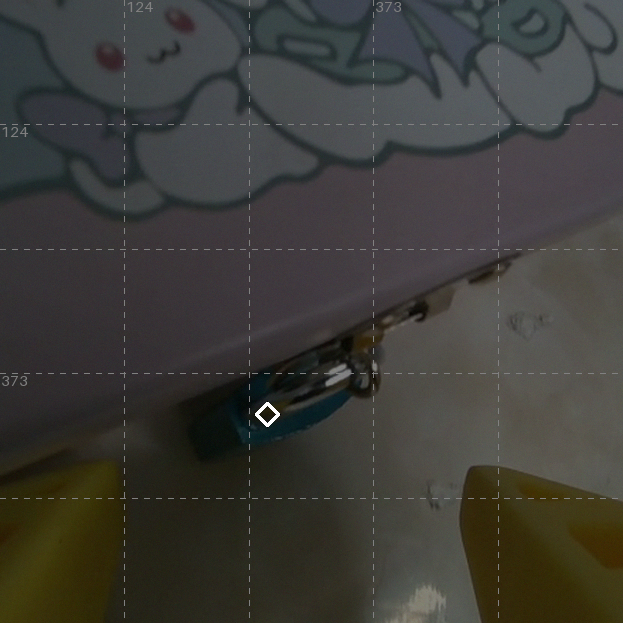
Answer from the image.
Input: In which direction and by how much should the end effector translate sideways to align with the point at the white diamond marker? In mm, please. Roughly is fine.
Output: The left/right displacement of the point at the white diamond marker relative to the tool tip is 4 millimetres left.
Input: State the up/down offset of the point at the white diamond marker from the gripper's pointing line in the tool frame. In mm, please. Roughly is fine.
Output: From the hand camera's perspective, the point at the white diamond marker is offset from the gripper centerline by 13 millimetres up.
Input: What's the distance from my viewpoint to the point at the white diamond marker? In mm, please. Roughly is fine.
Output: Measured from the camera, the point at the white diamond marker is 92 millimetres away.
